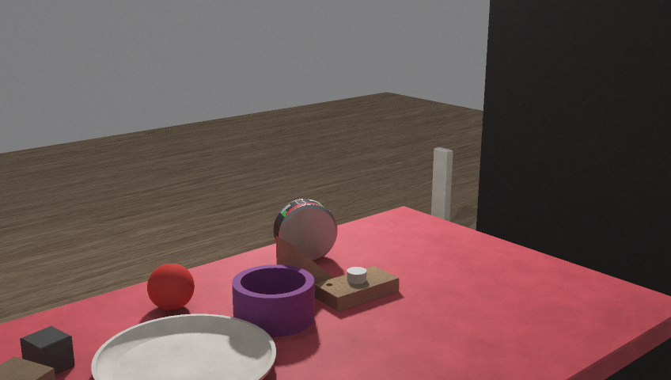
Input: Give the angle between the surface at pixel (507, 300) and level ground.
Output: around 0 deg
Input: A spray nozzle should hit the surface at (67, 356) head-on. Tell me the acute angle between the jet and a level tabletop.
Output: around 0 deg
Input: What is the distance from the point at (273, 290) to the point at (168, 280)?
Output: around 5.0 inches
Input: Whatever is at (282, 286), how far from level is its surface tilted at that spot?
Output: around 90 deg
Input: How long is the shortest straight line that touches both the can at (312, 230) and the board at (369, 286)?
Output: around 3.2 inches
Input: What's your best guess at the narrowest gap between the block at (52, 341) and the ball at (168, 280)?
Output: around 5.0 inches
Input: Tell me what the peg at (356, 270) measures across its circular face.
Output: around 1.0 inches
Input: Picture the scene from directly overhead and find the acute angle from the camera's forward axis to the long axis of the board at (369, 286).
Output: around 53 deg
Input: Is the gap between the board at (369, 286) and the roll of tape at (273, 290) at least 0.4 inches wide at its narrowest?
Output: yes
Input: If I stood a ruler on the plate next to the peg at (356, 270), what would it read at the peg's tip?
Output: around 0.5 inches
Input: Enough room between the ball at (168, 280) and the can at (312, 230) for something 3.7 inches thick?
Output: yes
